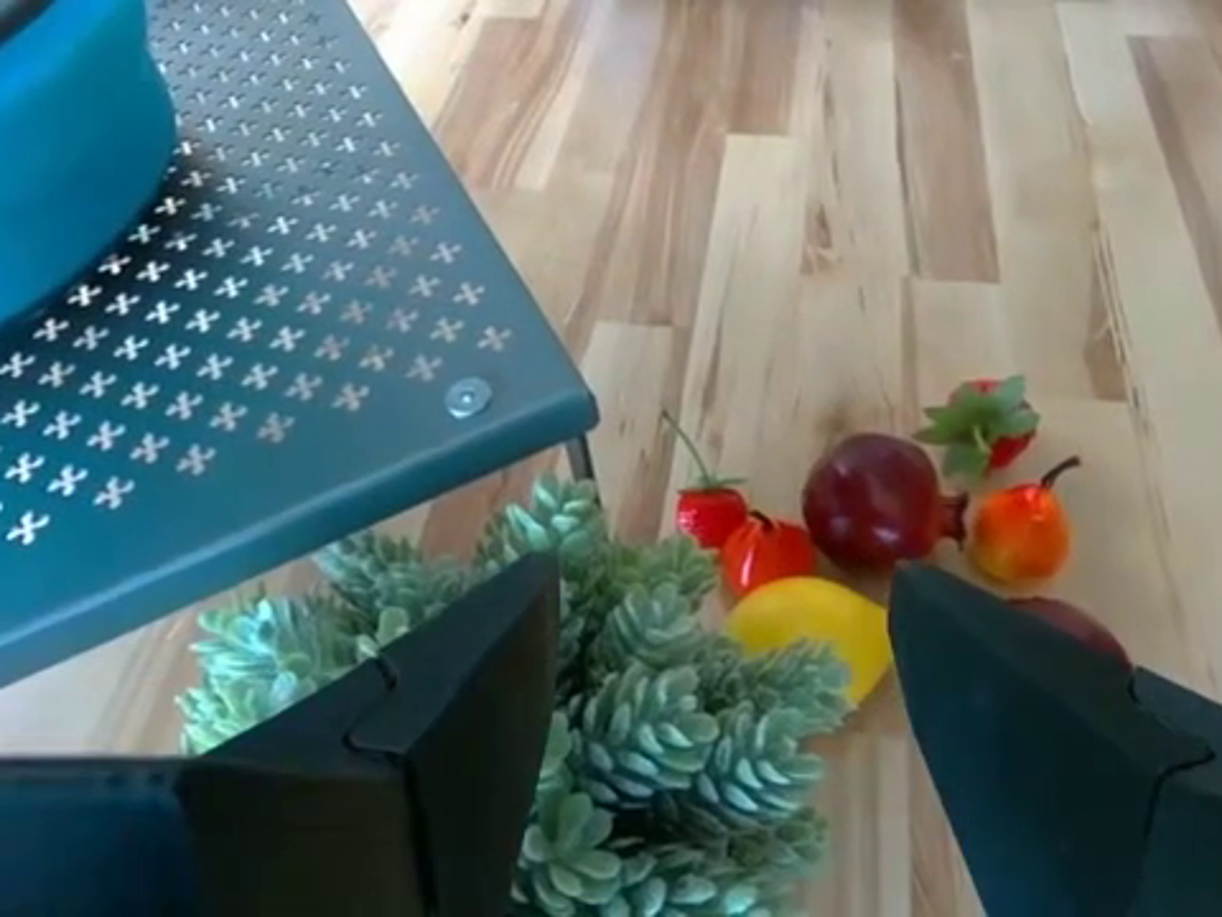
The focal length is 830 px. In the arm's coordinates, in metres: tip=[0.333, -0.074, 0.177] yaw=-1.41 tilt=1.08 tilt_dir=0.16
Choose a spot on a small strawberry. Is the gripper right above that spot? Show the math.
Small strawberry: at (983, 424)
Going straight down, the gripper lands at: (713, 731)
Offset right in the picture ≈ 0.113 m
Offset up in the picture ≈ 0.158 m
Picture right, in the arm's axes = (cos(yaw), sin(yaw)) = (cos(-1.41), sin(-1.41)) = (0.160, -0.987)
Picture up, in the arm's axes = (-sin(yaw), cos(yaw)) = (0.987, 0.160)
Move = offset right × picture right + offset up × picture up = 0.113 × (0.160, -0.987) + 0.158 × (0.987, 0.160) = (0.174, -0.086) m
Goal = tip + move = (0.333, -0.074) + (0.174, -0.086) = (0.507, -0.160) m
Distance to move = √(0.174² + (-0.086)²) = 0.194 m
Lined up (within 0.02 m)? 0.194 ≥ 0.02, so no
